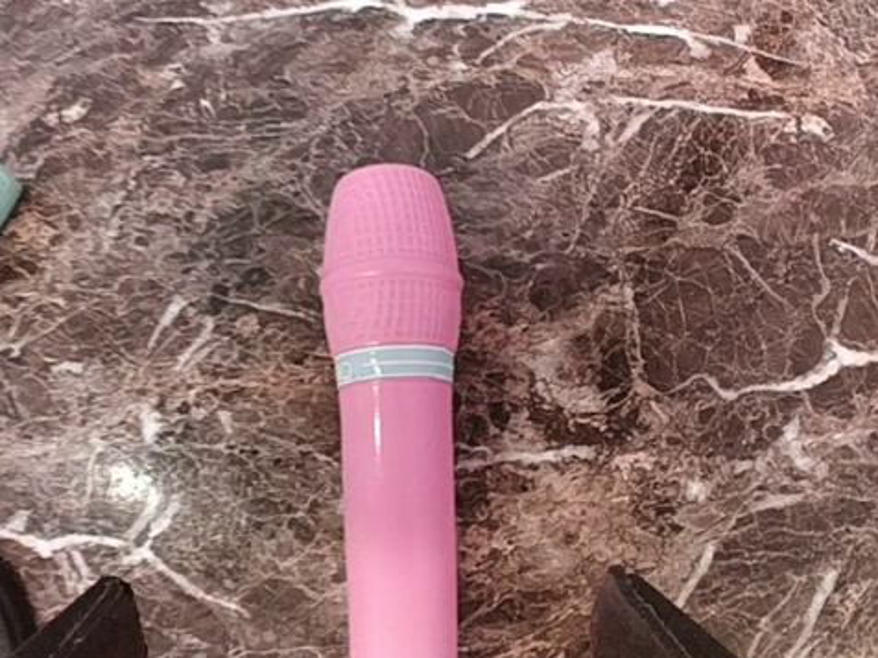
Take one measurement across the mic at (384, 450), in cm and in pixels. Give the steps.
True span ≈ 3.2 cm
Endpoints: (342, 450), (452, 450)
Span in the image = 452 - 342 = 110 px
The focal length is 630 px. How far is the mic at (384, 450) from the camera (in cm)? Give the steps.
Distance from the camera = focal length × true span / span in the image = 630 × 3.2 / 110 = 18.3 cm
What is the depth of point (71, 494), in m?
0.22
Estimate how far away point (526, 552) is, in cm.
19.2
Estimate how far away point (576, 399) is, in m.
0.20
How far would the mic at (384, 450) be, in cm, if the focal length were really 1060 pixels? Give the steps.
Distance from the camera = focal length × true span / span in the image = 1060 × 3.2 / 110 = 30.8 cm
